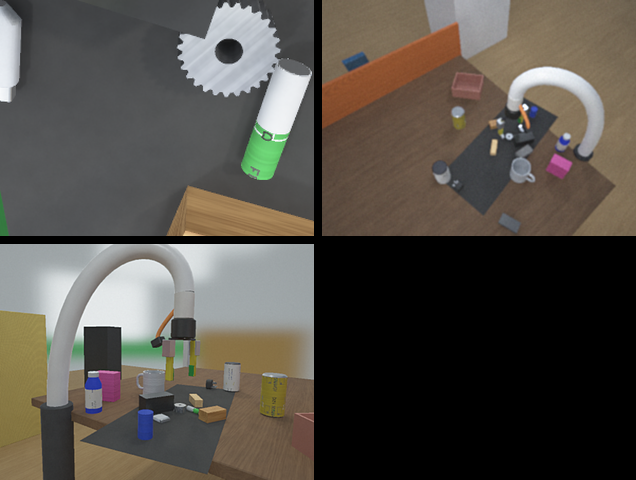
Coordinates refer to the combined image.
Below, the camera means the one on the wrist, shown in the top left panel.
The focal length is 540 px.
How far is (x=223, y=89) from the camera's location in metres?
0.197

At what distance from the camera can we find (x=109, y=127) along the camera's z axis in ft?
0.764

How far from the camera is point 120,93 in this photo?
0.735ft

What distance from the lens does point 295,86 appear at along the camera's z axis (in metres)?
0.200

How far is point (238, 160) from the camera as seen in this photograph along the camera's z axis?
237 millimetres
